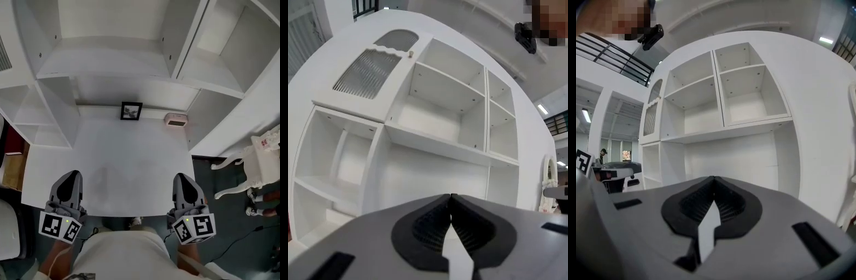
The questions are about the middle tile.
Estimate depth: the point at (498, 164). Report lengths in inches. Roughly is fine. I'd estimate 19 inches.
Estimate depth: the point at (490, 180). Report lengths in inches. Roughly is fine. I'd estimate 24 inches.
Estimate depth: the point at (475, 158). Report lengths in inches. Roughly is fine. I'd estimate 19 inches.
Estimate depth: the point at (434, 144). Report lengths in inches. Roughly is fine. I'd estimate 16 inches.
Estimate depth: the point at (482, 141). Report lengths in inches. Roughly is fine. I'd estimate 16 inches.
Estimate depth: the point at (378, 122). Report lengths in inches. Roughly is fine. I'd estimate 12 inches.
